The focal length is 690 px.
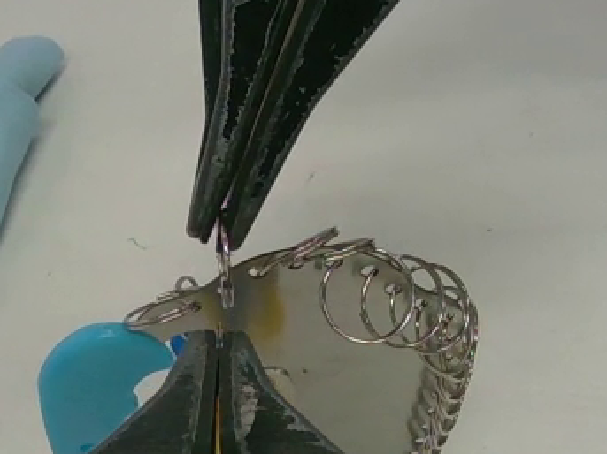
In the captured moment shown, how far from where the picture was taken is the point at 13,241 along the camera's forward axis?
1.431ft

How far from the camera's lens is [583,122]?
15.42 inches

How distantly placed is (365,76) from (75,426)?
0.334 metres

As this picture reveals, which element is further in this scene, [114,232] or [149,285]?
[114,232]

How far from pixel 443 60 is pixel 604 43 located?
0.092m

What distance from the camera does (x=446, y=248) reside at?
0.356 m

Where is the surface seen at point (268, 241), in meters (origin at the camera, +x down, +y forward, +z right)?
(0.008, 0.385, -0.020)

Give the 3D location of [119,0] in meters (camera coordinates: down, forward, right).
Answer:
(-0.206, 0.621, -0.168)

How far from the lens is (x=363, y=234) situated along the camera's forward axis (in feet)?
1.225

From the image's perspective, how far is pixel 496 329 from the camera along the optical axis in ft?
1.047

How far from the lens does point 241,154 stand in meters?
0.142

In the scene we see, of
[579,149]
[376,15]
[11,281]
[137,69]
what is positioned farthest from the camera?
[137,69]

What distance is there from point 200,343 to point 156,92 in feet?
1.328

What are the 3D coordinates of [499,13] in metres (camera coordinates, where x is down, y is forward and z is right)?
(-0.140, 0.473, 0.127)

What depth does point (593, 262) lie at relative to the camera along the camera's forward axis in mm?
333

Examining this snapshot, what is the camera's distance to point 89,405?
0.589 ft

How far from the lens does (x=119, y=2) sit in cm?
61.8

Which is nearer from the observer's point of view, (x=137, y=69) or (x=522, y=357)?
(x=522, y=357)

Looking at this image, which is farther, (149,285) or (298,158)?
(298,158)

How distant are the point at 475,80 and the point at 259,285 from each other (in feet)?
1.033

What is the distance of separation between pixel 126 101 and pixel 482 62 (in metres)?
0.251

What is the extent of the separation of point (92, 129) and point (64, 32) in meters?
0.162

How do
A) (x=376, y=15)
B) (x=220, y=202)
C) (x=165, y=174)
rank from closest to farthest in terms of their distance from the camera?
(x=376, y=15)
(x=220, y=202)
(x=165, y=174)
